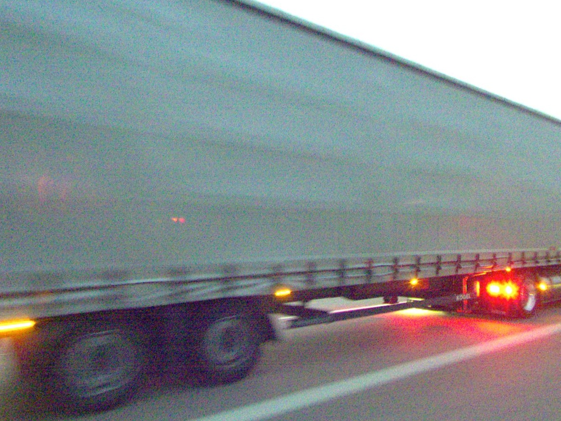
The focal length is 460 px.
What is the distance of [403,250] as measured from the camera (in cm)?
653

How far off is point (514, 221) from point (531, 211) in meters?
0.74

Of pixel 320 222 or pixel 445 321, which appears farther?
pixel 445 321

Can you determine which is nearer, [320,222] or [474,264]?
[320,222]

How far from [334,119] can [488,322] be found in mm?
4673

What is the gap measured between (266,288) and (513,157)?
244 inches

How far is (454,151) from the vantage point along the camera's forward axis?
7476mm

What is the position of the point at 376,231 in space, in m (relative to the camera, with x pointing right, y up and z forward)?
(1.25, -0.26, 6.01)

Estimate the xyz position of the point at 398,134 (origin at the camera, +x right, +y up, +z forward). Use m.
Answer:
(1.68, 1.02, 6.61)

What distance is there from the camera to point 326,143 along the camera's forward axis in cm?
568

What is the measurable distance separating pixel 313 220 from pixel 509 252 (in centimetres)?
481

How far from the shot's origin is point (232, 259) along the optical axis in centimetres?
477

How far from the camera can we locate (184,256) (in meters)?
4.47

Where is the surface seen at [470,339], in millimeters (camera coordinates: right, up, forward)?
(2835, -1836, 6764)

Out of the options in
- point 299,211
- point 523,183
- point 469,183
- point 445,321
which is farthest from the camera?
point 523,183

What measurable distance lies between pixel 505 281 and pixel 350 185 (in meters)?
4.38

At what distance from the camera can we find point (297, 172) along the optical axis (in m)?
5.39

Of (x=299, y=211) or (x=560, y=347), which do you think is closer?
(x=299, y=211)

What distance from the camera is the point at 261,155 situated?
5106 mm

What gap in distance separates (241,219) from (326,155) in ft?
4.76

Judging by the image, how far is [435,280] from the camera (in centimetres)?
815

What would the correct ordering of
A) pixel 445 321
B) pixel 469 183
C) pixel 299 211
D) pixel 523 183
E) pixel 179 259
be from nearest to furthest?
1. pixel 179 259
2. pixel 299 211
3. pixel 469 183
4. pixel 445 321
5. pixel 523 183

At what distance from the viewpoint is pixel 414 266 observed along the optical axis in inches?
264
